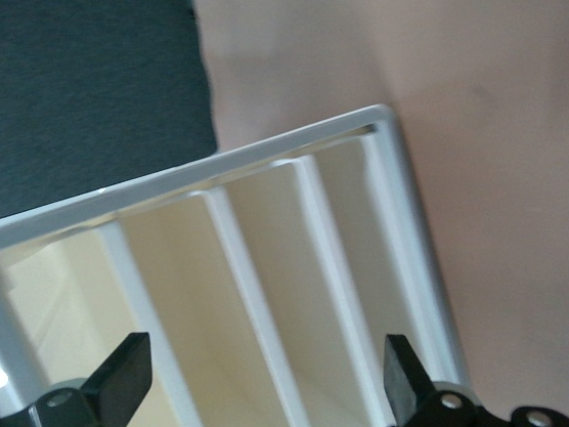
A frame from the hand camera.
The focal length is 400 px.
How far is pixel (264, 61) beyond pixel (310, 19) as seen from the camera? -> approx. 0.103 m
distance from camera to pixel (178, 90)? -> approx. 0.677 m
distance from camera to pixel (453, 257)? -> approx. 0.312 m
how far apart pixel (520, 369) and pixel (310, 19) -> approx. 0.343 m
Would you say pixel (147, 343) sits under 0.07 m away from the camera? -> no
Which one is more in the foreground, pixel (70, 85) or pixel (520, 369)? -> pixel (520, 369)
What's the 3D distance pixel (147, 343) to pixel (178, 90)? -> approx. 0.602 m
